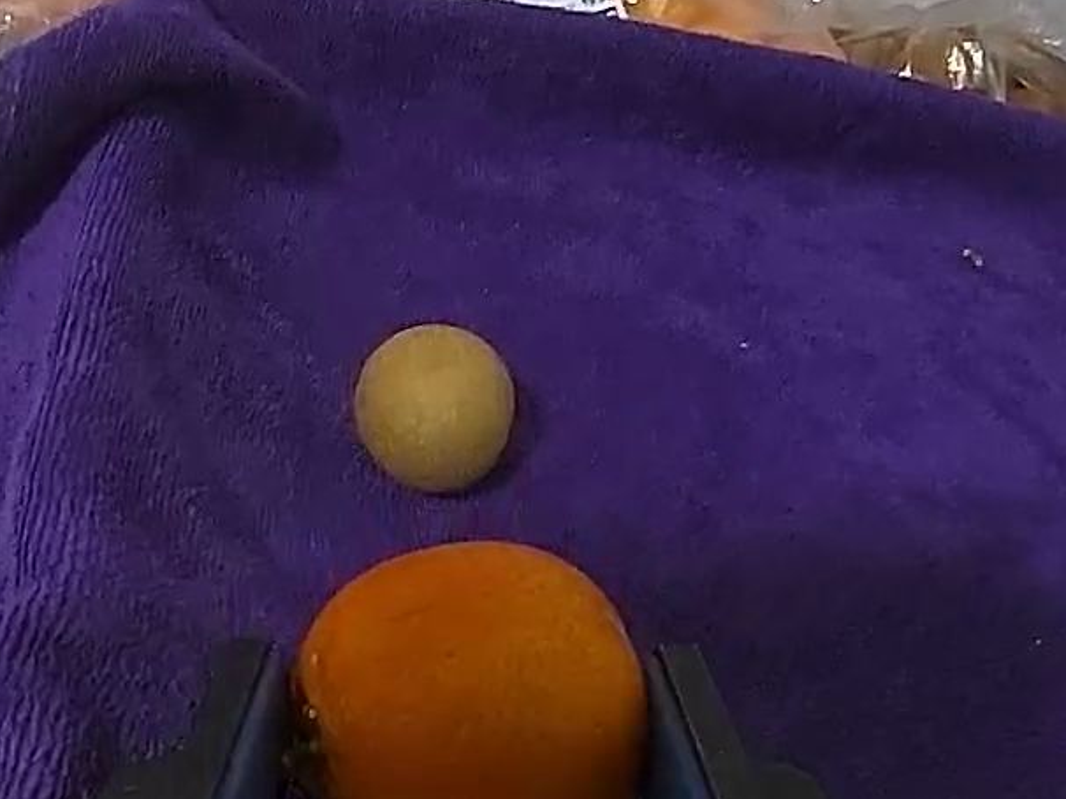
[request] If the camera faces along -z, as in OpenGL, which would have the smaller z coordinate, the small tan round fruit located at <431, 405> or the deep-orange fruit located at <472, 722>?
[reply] The small tan round fruit.
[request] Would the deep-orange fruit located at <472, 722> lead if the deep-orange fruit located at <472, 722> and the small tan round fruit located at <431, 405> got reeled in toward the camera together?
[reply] Yes.
